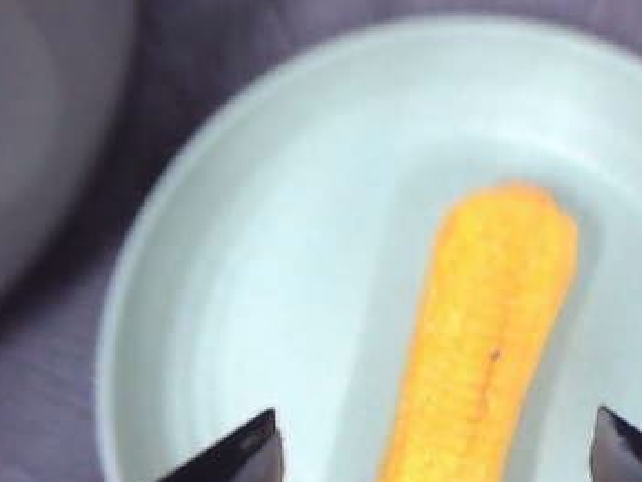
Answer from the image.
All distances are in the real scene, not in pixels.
Now find how far the spot at (39, 335) is from the spot at (122, 146). Tell me briefly.

Straight line: 67 millimeters.

distance camera the spot at (466, 244)
Tell me briefly.

Looks like 213 millimeters.

closer to camera: the spot at (271, 462) or the spot at (122, 146)? Tell me briefly.

That's the spot at (271, 462).

Depth reading at the spot at (39, 335)? Tell me briefly.

It's roughly 278 millimeters from the lens.

